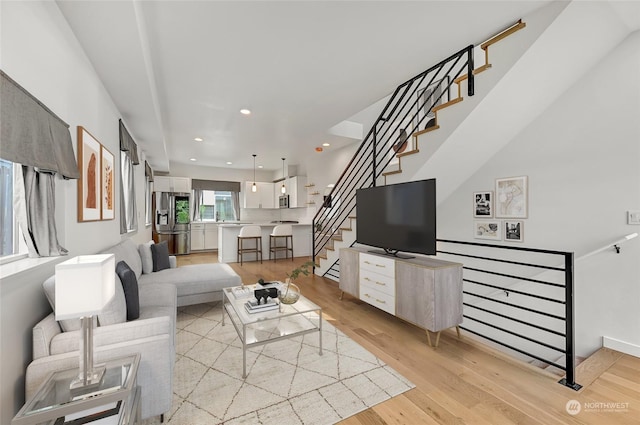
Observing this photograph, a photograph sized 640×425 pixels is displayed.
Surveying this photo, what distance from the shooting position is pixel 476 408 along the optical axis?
1.75 meters

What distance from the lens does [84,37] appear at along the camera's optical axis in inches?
80.0

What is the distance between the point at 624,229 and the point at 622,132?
91 cm

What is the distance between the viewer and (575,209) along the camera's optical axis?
2.87 m

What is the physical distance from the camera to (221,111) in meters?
3.98

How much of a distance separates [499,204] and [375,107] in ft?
7.97

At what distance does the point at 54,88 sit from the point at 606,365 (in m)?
4.72

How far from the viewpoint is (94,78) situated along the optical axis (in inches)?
100

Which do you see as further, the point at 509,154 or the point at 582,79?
the point at 509,154

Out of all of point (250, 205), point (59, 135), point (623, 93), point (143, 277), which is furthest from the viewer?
point (250, 205)

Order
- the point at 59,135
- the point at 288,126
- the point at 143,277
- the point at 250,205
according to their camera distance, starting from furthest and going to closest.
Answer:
the point at 250,205, the point at 288,126, the point at 143,277, the point at 59,135

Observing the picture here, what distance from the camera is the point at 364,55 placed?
2.63 metres

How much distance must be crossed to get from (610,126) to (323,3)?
9.64 ft

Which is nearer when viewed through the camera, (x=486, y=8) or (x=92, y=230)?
(x=486, y=8)

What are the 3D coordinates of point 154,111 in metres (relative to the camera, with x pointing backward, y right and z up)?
(-3.51, -2.14, 1.31)

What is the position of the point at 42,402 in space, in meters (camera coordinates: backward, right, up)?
(-1.14, -1.17, -0.80)

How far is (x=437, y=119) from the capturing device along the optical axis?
2.94 meters

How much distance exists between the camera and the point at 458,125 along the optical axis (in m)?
2.71

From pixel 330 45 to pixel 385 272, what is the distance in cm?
238

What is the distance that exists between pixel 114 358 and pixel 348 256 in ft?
9.01

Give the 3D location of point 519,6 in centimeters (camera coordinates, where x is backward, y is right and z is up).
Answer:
(-207, 152, 157)

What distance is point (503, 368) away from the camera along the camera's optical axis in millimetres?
2193

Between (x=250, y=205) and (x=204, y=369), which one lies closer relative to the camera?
(x=204, y=369)
